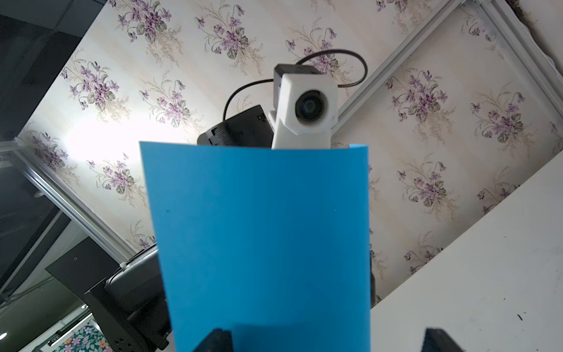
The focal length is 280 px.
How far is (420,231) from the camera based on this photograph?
2.176 feet

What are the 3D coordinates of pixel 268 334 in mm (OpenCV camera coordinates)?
(-4, 49, 93)

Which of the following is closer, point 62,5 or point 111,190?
point 111,190

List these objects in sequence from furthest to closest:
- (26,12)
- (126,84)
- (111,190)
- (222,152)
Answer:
(26,12) > (111,190) > (126,84) > (222,152)

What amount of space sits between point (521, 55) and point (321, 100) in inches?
24.87

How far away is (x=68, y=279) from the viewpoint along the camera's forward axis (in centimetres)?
85.4

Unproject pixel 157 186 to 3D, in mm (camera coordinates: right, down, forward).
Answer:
(-39, 3, 97)

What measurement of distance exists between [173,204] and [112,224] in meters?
0.853

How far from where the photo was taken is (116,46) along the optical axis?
72.4 centimetres

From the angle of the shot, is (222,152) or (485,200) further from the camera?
(485,200)

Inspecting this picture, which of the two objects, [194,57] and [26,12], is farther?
[26,12]

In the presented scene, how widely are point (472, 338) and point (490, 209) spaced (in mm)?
347

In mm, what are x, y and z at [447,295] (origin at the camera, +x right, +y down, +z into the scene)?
(329, 220, 499)

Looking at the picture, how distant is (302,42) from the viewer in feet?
2.119

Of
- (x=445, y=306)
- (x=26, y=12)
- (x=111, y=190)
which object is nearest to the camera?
(x=445, y=306)

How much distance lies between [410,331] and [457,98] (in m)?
0.488

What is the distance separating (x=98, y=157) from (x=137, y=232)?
208 mm

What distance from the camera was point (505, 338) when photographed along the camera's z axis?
35.3 cm

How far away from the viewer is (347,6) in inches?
24.03

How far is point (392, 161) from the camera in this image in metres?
0.652

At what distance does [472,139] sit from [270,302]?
0.696m

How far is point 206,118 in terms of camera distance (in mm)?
724

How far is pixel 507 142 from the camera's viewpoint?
0.584 m
